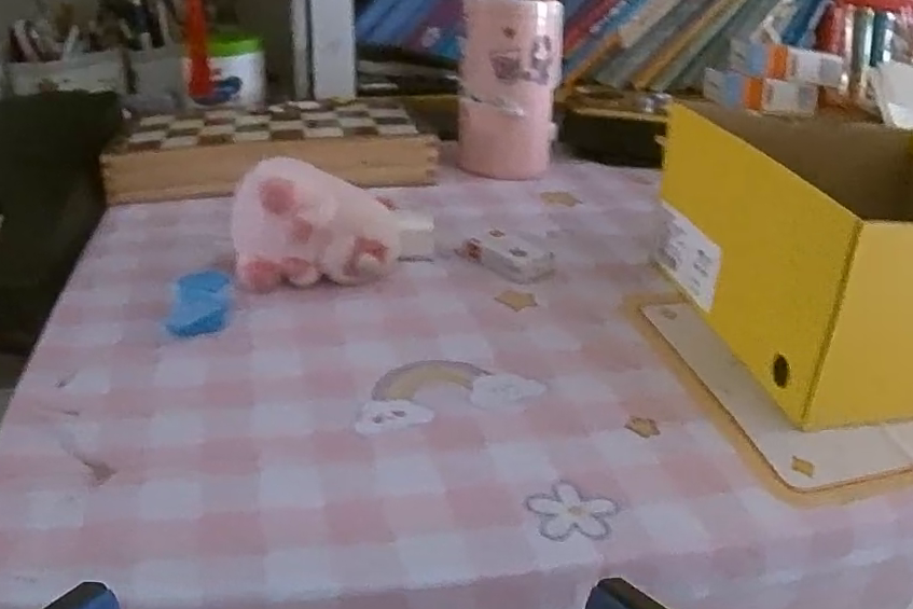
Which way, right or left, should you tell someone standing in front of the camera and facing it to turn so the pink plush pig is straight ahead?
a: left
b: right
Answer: b
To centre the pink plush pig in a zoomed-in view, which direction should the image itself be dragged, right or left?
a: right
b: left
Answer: a
